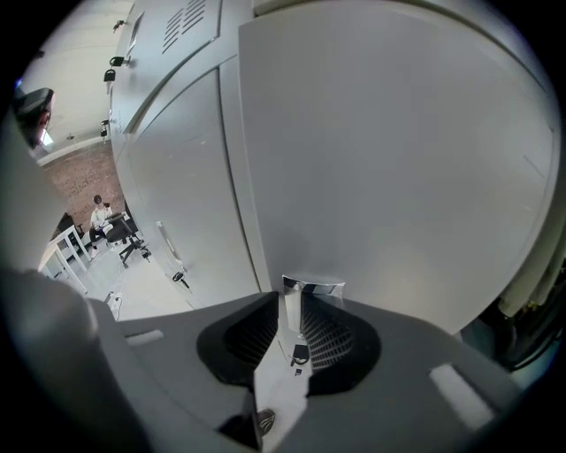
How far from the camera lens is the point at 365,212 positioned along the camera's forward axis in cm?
7.5

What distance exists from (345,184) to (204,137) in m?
0.117

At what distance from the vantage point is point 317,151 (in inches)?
2.76

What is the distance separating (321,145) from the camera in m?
0.068

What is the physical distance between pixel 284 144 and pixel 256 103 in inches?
1.33

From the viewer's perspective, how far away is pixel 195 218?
0.145 m

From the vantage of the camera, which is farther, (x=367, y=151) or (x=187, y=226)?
(x=187, y=226)

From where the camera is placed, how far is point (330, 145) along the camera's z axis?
66 mm

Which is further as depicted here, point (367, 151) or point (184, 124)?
point (184, 124)

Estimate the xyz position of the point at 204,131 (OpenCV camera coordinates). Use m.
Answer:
(-0.068, -0.078, 0.090)

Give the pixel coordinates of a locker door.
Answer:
(389, 149)

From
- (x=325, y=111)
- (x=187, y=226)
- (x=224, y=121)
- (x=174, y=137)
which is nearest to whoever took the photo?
(x=325, y=111)

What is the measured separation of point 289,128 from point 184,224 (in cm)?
17.9

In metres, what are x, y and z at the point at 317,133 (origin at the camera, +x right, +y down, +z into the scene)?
(0.019, -0.051, 0.066)

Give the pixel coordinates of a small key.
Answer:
(299,356)

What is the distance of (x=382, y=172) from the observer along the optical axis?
0.062 meters

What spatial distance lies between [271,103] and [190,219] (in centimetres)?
15.7

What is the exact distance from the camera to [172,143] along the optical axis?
108mm

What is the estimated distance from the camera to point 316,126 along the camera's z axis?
6.4cm
